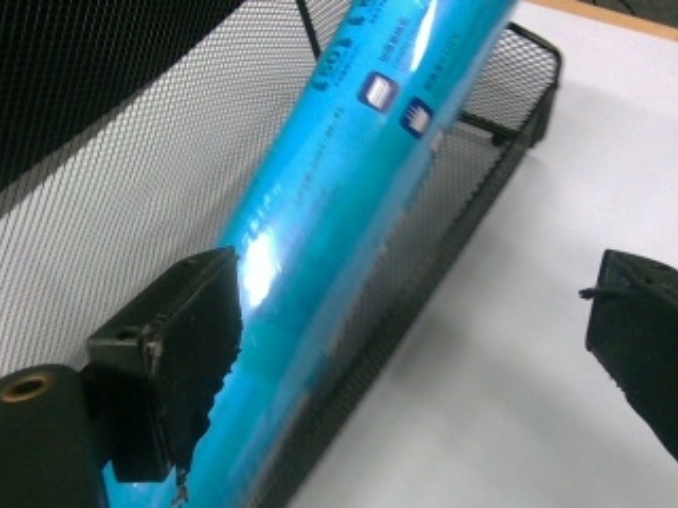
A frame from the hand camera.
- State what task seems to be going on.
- A gripper seems to be picking up a blue package from a black mesh basket or placing it there.
- What's the distance between the point at (528, 219) and the tube near (344, 212)?
- 0.140 meters
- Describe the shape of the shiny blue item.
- Long and roughly cylindrical
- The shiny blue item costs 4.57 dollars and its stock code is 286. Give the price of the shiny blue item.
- The shiny blue item costs 4.57 dollars.
- Is the tube near (344, 212) less than 0.3 meters from the camera?
- Yep
- how far away is the point at (179, 174) from the point at (537, 229)
- 0.229 meters
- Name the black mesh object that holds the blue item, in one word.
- Basket
- Looking at this photo, what's the depth of the point at (193, 301)?
- 0.077 meters
